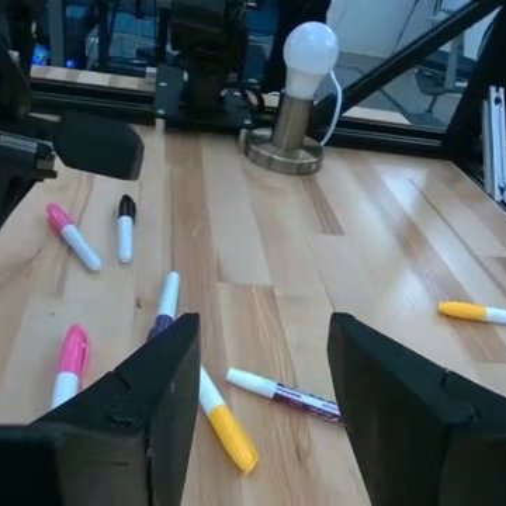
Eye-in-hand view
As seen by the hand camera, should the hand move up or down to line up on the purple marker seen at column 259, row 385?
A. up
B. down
B
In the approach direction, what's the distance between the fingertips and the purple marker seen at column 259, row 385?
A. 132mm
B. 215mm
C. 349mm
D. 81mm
A
